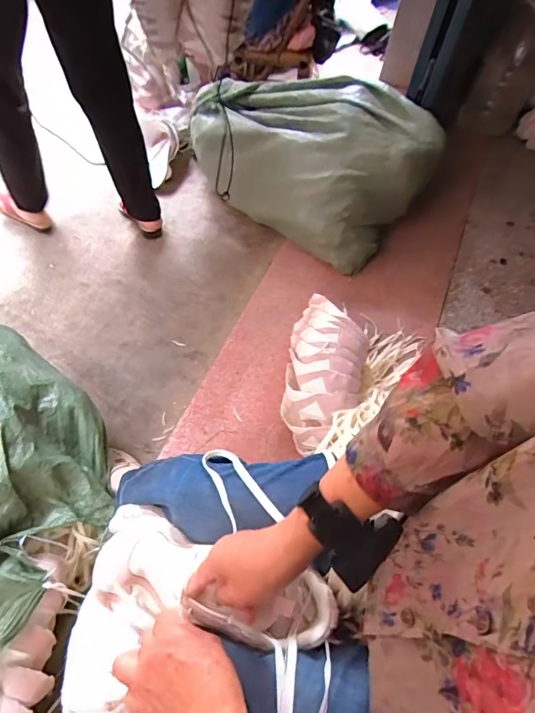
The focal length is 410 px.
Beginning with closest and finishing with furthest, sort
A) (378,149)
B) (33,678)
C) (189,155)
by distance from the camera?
(33,678) → (378,149) → (189,155)

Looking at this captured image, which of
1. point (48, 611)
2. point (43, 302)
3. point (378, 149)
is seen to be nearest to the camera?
point (48, 611)

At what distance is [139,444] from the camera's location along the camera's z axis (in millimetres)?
938

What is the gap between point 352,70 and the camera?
7.231ft

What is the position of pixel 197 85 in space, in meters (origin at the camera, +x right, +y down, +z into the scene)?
(-0.291, -1.135, 1.723)

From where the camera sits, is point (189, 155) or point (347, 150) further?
point (189, 155)

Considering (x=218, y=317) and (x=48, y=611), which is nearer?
(x=48, y=611)

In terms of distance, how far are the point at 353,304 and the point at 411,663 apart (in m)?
0.940

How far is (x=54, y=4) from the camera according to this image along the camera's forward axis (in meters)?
0.845

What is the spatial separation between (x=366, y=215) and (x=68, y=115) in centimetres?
81.6

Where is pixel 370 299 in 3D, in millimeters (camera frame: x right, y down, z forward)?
(295, -163, 1181)

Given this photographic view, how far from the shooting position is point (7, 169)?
3.660 feet

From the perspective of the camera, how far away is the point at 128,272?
1.221 meters

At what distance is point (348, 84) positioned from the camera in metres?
1.076

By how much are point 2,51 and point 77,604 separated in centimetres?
115.4

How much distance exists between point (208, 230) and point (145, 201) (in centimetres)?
21.0

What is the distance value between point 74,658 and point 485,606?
2.073 ft

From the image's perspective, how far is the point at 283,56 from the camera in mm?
1452

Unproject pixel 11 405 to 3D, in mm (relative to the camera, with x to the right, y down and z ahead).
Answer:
(-435, 84, 698)

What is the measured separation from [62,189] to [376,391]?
114.7 centimetres

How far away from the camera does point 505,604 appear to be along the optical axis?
242mm

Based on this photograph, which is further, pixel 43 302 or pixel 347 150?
pixel 43 302

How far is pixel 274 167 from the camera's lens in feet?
3.593
